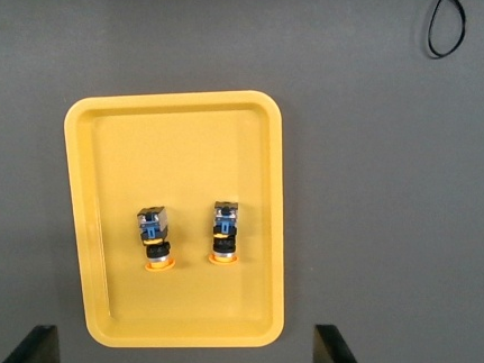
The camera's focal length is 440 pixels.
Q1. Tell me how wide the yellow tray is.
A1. 0.264 metres

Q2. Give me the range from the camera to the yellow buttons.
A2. 0.539 metres

